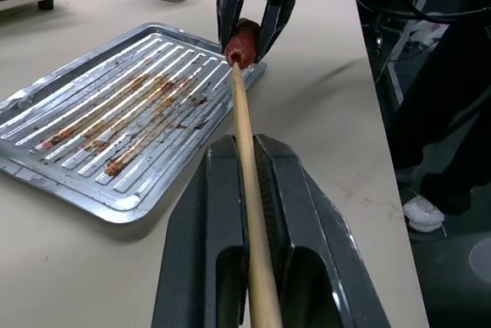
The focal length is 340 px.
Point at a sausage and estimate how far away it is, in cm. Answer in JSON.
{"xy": [241, 47], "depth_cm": 18.6}
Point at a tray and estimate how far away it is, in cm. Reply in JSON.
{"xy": [102, 133], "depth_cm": 22.8}
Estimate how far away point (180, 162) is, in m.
0.207
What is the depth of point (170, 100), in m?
0.268
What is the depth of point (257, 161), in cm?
8.7
